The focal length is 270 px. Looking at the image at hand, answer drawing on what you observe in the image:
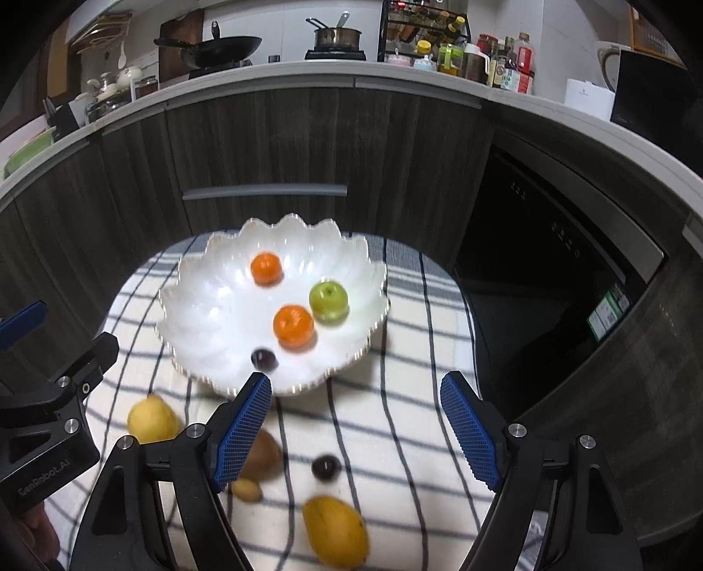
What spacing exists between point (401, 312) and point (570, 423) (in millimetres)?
362

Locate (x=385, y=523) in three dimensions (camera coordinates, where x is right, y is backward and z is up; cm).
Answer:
(2.8, -18.7, -20.4)

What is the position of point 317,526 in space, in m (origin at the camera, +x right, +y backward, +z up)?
(-0.031, -0.163, -0.182)

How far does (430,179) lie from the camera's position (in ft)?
2.460

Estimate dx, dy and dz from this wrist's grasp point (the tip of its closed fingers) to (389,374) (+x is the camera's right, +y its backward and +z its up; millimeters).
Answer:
(38, -177, -47)

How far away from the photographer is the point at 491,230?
67.0 cm

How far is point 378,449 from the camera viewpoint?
0.243 meters

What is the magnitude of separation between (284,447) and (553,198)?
590mm

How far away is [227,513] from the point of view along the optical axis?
177 millimetres

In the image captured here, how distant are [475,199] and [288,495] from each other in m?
0.884

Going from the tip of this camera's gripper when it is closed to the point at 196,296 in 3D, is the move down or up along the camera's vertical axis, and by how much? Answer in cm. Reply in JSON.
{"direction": "up", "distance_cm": 4.5}

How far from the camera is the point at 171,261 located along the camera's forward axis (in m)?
0.422

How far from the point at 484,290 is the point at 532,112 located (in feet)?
1.663

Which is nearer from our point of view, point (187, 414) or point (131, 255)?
point (187, 414)

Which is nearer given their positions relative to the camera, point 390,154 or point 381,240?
point 381,240

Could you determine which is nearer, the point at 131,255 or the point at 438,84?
the point at 438,84

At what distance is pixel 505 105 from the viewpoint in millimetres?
493

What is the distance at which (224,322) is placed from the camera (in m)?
0.331

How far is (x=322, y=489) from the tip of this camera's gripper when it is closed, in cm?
16.5

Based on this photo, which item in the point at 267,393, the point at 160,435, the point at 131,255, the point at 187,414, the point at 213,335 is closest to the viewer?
the point at 267,393

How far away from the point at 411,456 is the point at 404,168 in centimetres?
74.6

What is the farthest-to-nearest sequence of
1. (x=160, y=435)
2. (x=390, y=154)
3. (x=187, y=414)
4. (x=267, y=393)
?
1. (x=390, y=154)
2. (x=187, y=414)
3. (x=160, y=435)
4. (x=267, y=393)

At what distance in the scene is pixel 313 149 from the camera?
2.260 ft

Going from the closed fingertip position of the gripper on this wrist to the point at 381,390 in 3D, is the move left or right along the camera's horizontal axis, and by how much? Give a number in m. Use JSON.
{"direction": "right", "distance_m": 0.028}

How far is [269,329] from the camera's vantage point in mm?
331

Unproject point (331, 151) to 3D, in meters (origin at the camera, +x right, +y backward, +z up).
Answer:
(-0.070, -0.695, 0.436)

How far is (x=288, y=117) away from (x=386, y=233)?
0.502 metres
